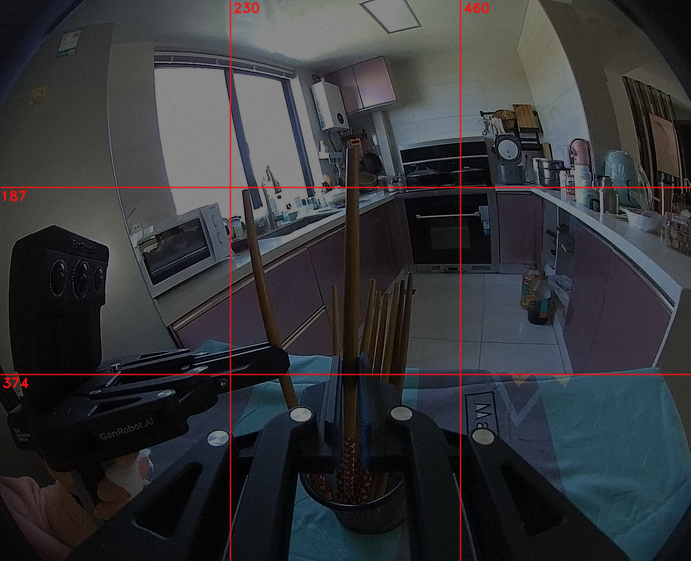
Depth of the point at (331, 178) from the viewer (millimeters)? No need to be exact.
2133
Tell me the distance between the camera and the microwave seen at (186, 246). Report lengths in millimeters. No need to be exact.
801
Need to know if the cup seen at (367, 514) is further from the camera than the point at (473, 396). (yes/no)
No
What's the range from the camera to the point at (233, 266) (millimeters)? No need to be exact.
849
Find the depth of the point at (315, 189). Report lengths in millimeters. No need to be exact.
2202
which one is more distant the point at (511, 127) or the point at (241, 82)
point at (511, 127)
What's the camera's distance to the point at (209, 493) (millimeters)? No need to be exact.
44
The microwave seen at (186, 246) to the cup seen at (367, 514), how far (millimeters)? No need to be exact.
944
